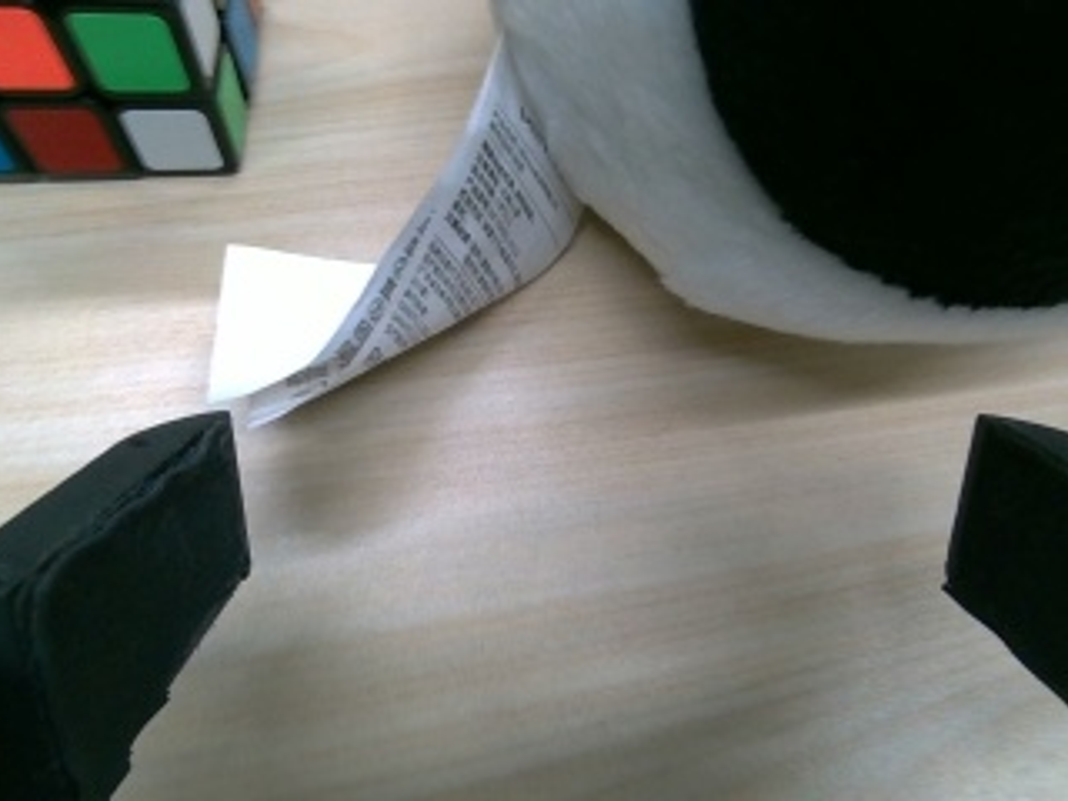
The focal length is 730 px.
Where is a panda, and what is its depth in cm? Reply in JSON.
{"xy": [906, 171], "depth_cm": 7.3}
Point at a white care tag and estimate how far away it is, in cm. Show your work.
Position in the image: (488, 231)
Opposite edges: (211, 392), (542, 144)
Size in pixels = √((542 − 211)² + (392 − 144)²) = 414 px
Physical size ≈ 6.8 cm
Distance from the camera = focal length × physical size ÷ size in pixels = 730 × 6.8 ÷ 414 = 12.0 cm
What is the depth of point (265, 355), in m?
0.125
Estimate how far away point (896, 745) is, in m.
0.103
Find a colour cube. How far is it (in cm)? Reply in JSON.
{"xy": [41, 88], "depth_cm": 12.2}
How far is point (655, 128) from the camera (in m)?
0.089
